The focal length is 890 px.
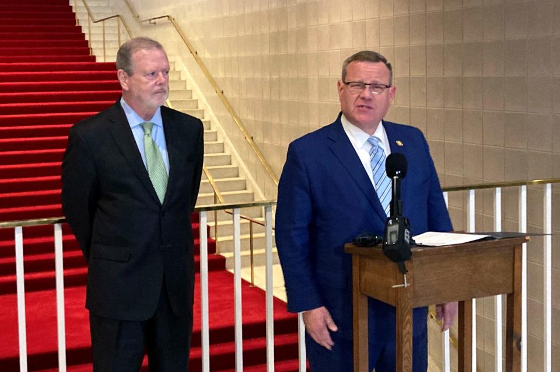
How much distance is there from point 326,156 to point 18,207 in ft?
19.5

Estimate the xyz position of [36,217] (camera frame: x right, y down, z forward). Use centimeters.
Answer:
(-219, 28, 803)

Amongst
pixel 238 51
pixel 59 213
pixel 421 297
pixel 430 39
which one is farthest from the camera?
pixel 238 51

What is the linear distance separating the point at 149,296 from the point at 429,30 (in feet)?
13.1

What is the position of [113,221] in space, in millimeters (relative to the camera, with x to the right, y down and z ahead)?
(-599, 126, 3211)

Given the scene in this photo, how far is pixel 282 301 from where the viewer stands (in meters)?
7.18

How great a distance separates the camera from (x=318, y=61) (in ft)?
27.3

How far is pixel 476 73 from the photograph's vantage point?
6.13 metres

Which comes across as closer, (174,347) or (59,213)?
(174,347)

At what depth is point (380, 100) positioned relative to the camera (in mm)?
2877

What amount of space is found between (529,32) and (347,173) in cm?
311

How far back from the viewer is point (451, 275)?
2.78m

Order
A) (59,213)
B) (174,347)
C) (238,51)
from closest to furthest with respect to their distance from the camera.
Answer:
(174,347) < (59,213) < (238,51)

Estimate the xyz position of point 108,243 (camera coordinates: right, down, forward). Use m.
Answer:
(-0.62, 0.21, 3.24)

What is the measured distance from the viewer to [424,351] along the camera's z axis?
120 inches

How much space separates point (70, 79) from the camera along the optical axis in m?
11.1

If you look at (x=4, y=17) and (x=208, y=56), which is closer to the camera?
(x=208, y=56)

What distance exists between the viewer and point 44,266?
24.8 ft

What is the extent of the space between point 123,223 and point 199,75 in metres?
7.94

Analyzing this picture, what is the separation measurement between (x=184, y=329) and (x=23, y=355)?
0.82 metres

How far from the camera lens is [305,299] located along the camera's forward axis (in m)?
2.86

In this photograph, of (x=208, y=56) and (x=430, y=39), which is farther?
(x=208, y=56)

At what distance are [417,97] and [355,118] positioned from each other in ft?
13.2
